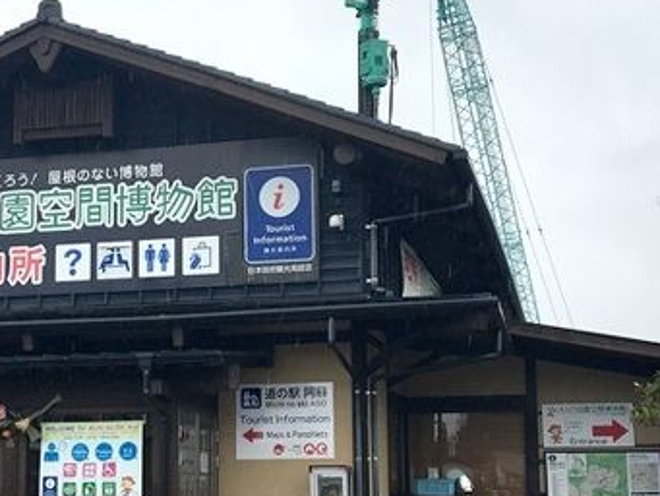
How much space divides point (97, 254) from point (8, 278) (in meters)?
1.16

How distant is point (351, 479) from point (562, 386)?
4136mm

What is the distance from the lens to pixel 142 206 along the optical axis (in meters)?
13.6

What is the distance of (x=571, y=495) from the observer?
15171 millimetres

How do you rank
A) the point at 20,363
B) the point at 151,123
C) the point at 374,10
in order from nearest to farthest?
the point at 20,363 < the point at 151,123 < the point at 374,10

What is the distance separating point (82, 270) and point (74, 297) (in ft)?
1.12

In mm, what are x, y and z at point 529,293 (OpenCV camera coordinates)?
(12249, 2823, 70832)

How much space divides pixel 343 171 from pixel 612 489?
571 centimetres

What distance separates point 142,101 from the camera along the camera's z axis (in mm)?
14069

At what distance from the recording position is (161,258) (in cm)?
1348

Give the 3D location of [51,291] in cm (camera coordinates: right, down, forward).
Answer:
(-338, 52, 1363)

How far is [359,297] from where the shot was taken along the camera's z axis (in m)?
12.9

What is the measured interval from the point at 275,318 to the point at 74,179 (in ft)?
11.3

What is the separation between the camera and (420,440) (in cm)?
1583

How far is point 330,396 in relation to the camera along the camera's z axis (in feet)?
42.5

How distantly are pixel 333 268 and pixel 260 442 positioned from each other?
2.20m

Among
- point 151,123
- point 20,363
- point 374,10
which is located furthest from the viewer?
point 374,10

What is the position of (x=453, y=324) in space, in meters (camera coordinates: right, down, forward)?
(1.33, 0.83, 12.34)

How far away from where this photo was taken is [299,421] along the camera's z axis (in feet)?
42.7

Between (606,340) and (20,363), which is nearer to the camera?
(20,363)

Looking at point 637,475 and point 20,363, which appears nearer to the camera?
point 20,363

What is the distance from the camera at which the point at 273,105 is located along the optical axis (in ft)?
42.4

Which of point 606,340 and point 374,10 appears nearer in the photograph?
point 606,340
